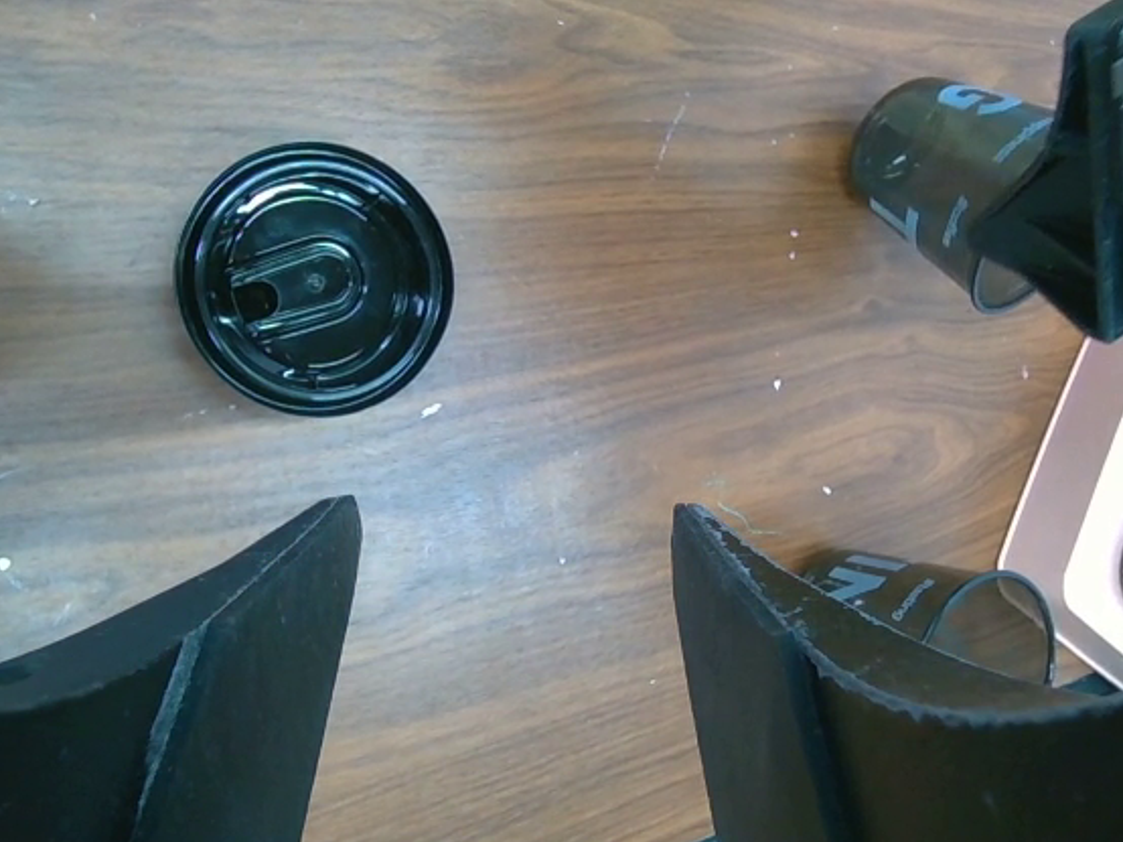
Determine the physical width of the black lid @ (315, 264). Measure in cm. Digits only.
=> 8.9
